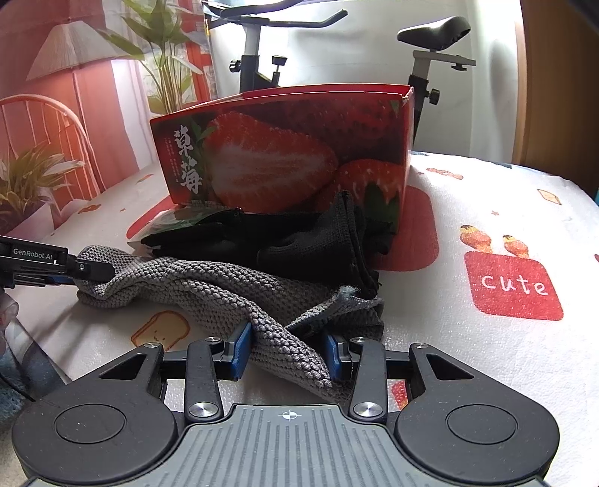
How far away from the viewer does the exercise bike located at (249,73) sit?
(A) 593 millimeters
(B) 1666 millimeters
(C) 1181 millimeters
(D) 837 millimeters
D
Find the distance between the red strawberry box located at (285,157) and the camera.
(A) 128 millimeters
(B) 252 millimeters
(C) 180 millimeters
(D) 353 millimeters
B
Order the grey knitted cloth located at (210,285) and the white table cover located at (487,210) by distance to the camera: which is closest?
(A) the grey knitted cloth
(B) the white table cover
A
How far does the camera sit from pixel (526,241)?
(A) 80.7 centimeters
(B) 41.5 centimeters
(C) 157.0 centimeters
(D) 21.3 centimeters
D
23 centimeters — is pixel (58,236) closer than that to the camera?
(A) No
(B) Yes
A
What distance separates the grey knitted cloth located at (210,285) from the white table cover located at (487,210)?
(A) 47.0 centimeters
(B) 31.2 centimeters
B
